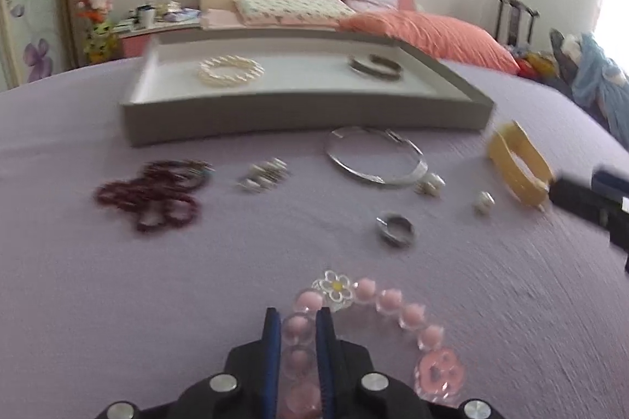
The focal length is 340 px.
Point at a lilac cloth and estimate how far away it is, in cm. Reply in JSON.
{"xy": [18, 308], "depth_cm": 12.5}
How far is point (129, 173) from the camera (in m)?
0.198
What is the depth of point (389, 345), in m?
0.122
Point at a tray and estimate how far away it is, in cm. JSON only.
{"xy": [322, 78], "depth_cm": 32.3}
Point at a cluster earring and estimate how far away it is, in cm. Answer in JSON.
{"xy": [261, 176], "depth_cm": 20.3}
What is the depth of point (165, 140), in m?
0.222
